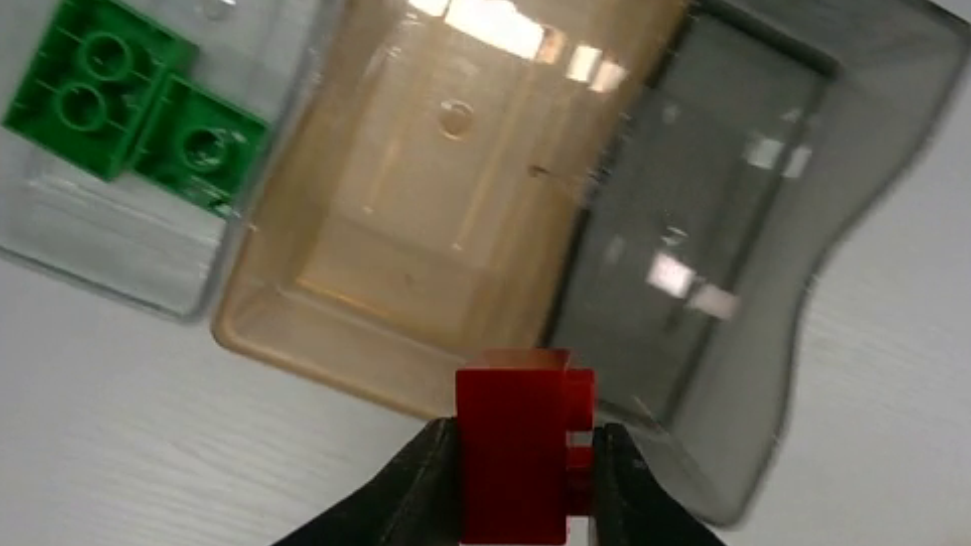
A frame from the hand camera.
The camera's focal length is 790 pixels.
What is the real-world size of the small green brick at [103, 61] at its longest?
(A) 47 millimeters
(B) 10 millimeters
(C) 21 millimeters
(A)

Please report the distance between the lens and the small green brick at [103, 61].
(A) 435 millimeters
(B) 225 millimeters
(B)

